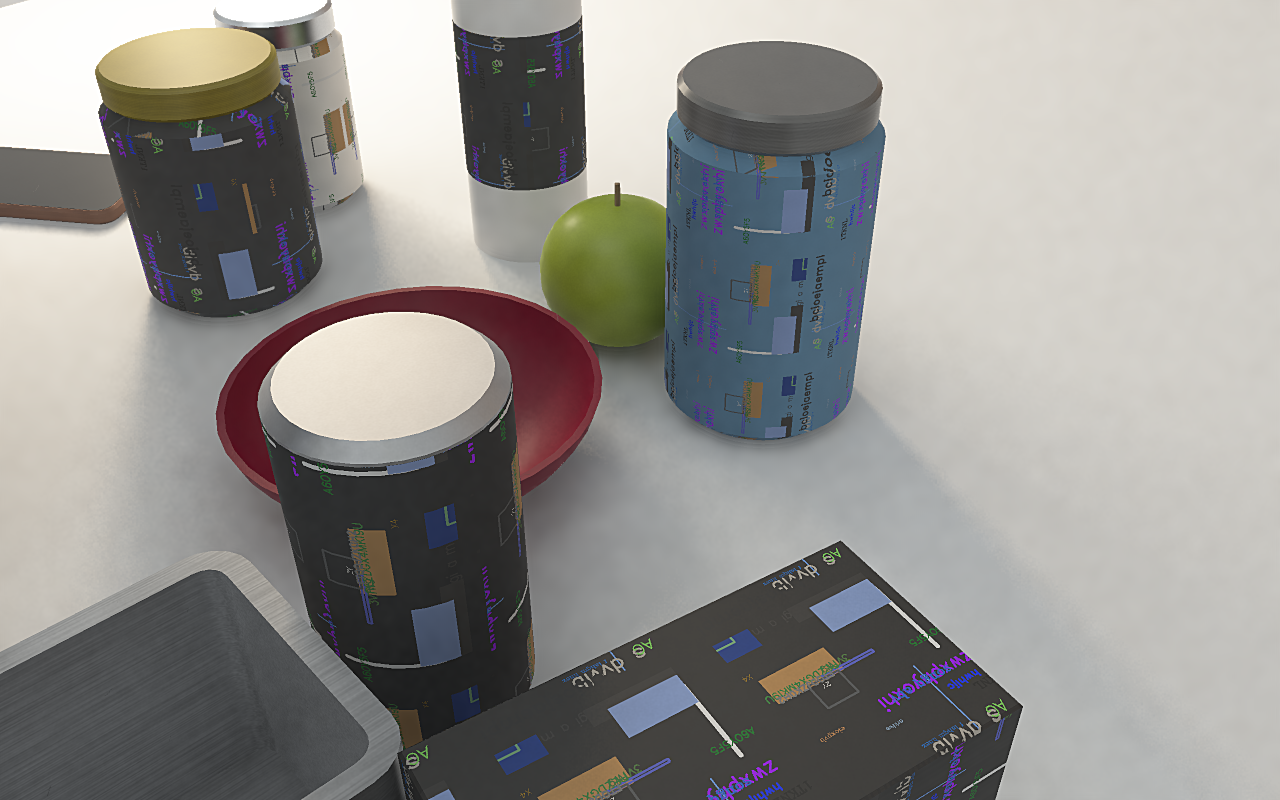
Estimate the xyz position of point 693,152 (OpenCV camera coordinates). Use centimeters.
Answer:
(1.9, -8.7, 41.8)

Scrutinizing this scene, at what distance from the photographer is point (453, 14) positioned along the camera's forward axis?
54.0 centimetres

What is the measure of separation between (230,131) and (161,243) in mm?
65

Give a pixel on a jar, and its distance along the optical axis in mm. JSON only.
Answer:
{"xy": [210, 169], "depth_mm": 507}

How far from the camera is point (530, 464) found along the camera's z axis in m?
0.458

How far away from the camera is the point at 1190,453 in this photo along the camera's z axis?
1.560 feet

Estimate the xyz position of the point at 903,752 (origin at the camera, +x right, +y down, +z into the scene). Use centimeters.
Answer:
(5.9, 7.9, 26.5)

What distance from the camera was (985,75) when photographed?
31.13 inches

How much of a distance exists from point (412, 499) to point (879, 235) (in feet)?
1.263

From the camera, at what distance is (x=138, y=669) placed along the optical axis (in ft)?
1.031

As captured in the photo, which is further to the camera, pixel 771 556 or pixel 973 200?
pixel 973 200

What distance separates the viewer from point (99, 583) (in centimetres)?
41.9

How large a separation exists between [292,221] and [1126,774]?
0.409m

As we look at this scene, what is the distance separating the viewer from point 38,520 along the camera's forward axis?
445mm

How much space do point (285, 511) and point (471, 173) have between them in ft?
0.988

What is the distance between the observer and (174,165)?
0.503 m

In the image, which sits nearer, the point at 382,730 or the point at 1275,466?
the point at 382,730

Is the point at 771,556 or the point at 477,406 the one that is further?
the point at 771,556
